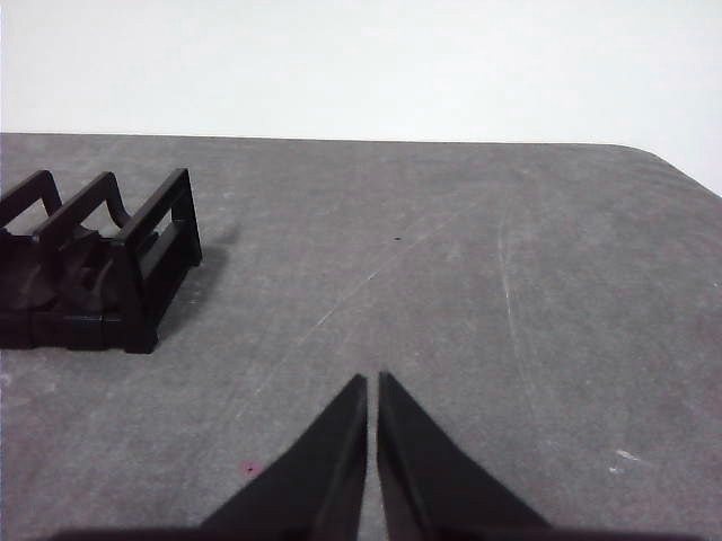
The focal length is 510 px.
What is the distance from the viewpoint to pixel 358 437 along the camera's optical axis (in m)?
0.097

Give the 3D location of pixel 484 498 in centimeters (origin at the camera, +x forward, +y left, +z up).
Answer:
(7.2, -1.6, -3.2)

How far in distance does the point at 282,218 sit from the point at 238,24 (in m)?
0.296

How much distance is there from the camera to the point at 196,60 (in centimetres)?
64.6

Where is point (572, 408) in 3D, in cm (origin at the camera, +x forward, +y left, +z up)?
(29.2, -11.5, -8.0)

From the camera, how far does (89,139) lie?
0.667m

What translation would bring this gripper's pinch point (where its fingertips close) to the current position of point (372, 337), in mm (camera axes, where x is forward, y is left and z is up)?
(216, -1, -16)

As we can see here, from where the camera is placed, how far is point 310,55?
646 millimetres

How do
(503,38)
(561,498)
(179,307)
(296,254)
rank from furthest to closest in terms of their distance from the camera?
(503,38) → (296,254) → (179,307) → (561,498)

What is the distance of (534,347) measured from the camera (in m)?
0.337

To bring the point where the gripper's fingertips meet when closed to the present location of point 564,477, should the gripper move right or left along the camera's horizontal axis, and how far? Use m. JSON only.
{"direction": "right", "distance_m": 0.095}

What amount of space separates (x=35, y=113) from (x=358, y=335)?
0.603m

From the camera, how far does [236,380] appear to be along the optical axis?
11.84 inches

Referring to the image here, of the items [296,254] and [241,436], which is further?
[296,254]

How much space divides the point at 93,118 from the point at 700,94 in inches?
31.71

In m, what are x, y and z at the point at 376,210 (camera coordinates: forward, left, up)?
(0.513, -0.006, 0.060)

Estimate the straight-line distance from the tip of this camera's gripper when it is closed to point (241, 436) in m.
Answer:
0.168

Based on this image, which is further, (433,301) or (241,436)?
(433,301)

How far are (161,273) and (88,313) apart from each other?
5.1 centimetres

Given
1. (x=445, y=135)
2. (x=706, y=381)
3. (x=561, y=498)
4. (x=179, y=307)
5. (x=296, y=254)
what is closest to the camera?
(x=561, y=498)

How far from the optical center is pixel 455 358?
1.064ft

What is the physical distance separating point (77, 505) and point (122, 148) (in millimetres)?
518

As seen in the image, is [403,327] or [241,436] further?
[403,327]

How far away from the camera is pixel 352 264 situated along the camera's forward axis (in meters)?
0.420

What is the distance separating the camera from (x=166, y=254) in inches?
13.73

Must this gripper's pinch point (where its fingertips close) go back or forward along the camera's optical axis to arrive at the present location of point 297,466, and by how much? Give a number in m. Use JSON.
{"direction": "back", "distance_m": 0.042}

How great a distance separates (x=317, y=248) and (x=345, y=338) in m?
0.126
